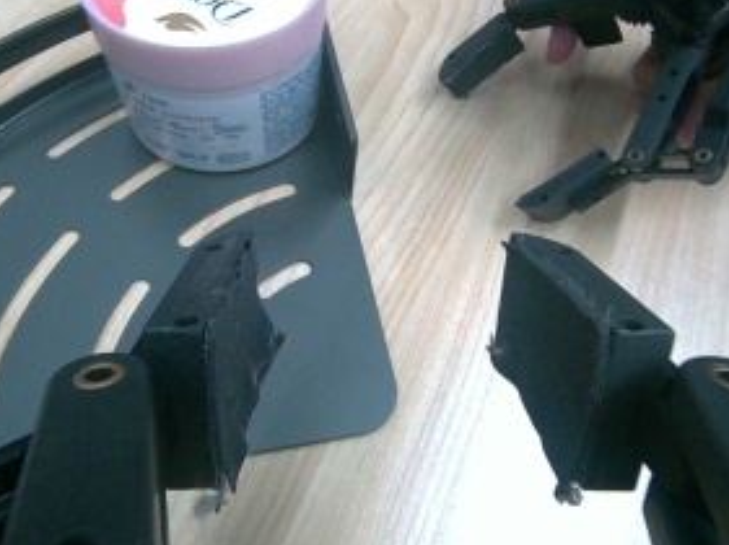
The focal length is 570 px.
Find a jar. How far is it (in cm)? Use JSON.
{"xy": [203, 53], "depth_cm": 19.6}
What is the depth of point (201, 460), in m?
0.079
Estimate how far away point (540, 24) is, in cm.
25.6
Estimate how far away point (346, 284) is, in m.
0.229
